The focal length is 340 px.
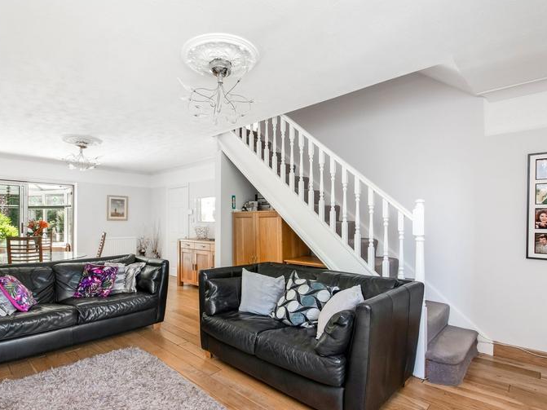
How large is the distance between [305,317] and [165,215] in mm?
5888

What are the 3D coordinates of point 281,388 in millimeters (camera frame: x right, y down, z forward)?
(49, 1285, 2314)

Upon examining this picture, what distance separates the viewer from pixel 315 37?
2326 mm

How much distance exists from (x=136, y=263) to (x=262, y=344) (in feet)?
7.88

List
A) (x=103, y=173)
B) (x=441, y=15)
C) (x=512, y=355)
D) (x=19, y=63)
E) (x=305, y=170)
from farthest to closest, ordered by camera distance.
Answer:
(x=103, y=173) → (x=305, y=170) → (x=512, y=355) → (x=19, y=63) → (x=441, y=15)

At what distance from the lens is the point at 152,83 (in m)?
2.99

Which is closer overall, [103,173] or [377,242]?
[377,242]

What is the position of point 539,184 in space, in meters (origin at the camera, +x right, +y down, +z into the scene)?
(2.34, -0.17, 3.20)

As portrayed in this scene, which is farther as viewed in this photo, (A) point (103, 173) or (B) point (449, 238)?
(A) point (103, 173)

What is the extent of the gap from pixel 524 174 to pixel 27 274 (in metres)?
4.99

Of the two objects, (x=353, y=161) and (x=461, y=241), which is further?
(x=353, y=161)

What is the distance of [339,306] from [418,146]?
7.67 feet

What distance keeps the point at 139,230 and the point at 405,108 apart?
6.38 metres

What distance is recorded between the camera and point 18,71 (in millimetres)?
2656

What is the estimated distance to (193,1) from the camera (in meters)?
1.88

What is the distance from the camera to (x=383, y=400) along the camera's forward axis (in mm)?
2214

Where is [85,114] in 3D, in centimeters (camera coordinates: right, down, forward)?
(-217, -103, 375)

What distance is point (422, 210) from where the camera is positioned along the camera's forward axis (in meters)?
2.88

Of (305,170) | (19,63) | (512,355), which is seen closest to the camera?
(19,63)

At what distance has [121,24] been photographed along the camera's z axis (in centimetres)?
208

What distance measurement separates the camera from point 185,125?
4.31 metres

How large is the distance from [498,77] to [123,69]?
3111 millimetres

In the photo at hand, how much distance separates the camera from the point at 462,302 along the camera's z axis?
354cm
